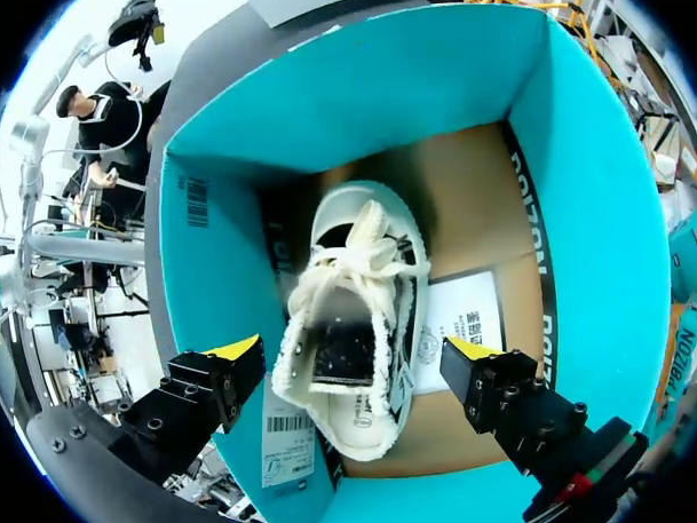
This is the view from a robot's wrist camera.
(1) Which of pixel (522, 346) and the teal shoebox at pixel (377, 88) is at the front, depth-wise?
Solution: teal shoebox at pixel (377, 88)
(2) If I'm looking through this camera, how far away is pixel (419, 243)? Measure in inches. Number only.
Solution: 7.5
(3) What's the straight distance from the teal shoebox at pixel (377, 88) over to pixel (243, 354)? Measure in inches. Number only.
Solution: 6.9
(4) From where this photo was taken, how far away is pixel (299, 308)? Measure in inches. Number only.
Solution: 6.3
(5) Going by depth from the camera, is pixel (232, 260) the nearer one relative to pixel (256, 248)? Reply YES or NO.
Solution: YES
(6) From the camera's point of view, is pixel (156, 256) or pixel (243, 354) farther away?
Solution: pixel (156, 256)
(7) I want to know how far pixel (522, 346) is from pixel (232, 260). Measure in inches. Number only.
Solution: 11.0
